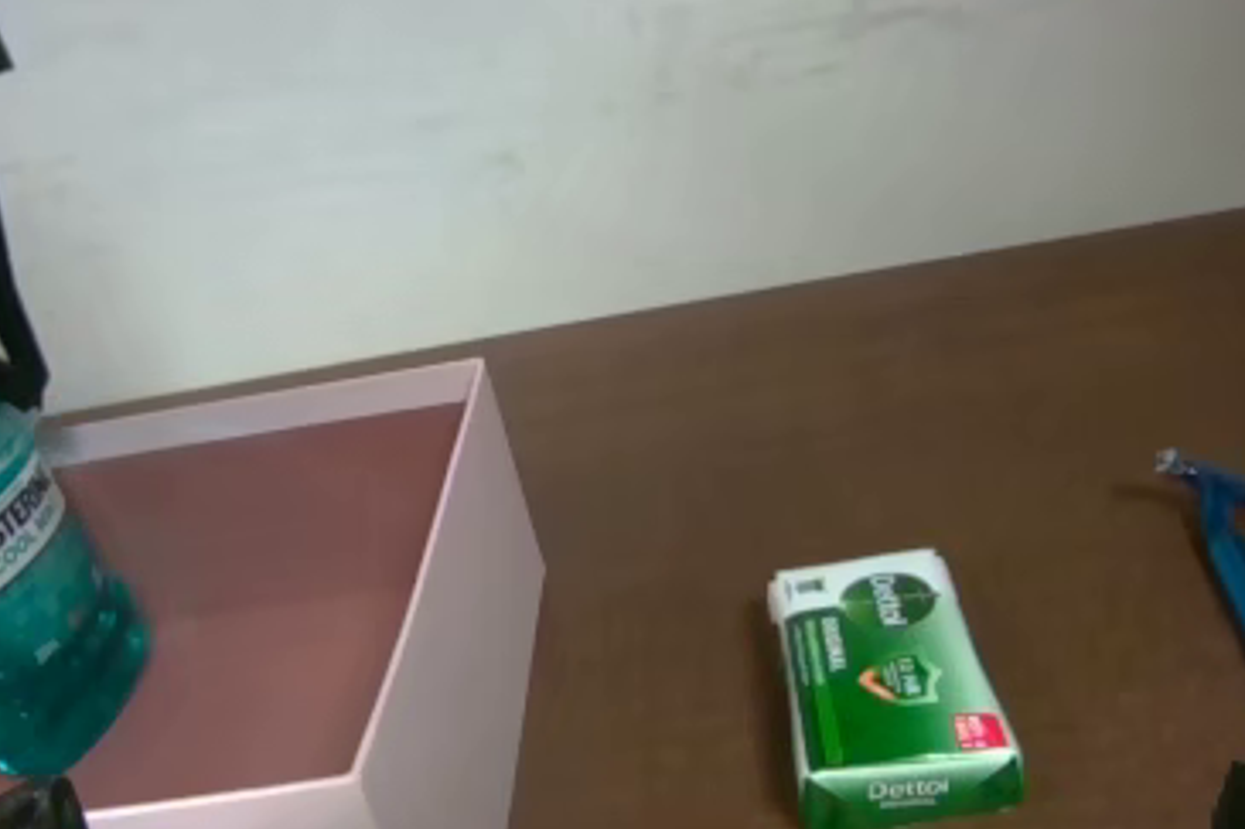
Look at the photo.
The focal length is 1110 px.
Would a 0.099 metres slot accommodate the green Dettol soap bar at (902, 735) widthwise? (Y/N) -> Y
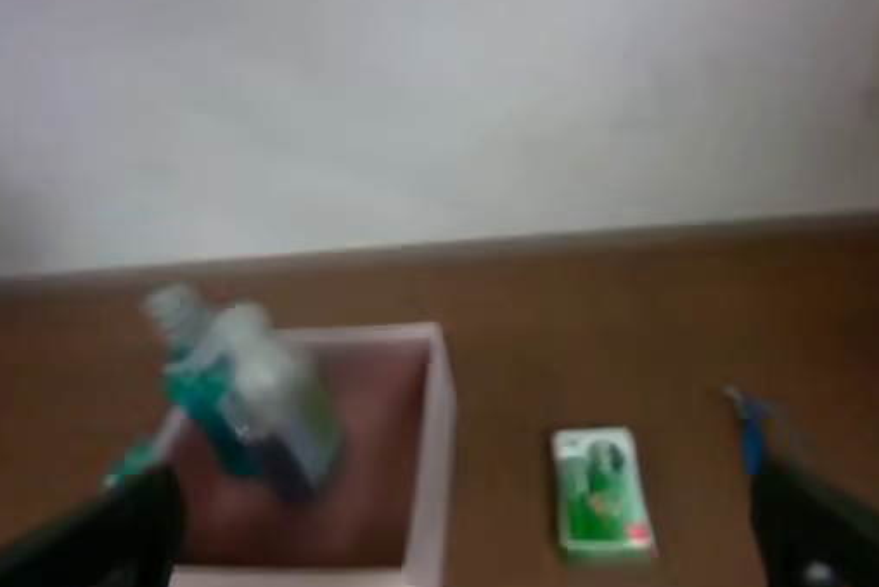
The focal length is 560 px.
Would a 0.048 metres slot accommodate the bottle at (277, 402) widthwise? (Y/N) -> N
